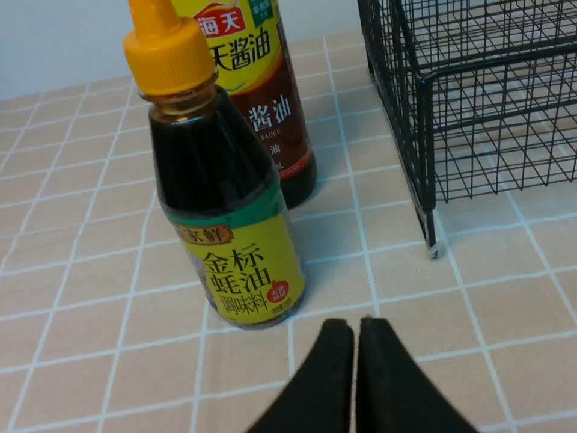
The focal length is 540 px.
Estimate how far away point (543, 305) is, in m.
0.286
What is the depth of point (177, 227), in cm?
24.8
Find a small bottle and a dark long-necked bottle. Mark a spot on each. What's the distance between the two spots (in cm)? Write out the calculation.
Small bottle: pixel (222, 199), depth ≈ 23.4 cm
Dark long-necked bottle: pixel (273, 113), depth ≈ 31.5 cm
Offset in the image plane ≈ 5.4 cm
Depth offset = 31.5 − 23.4 = 8.1 cm
Distance = √(offset in the image plane² + depth offset²) = √(5.4² + 8.1²) = 9.7 cm
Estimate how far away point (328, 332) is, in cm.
10.6
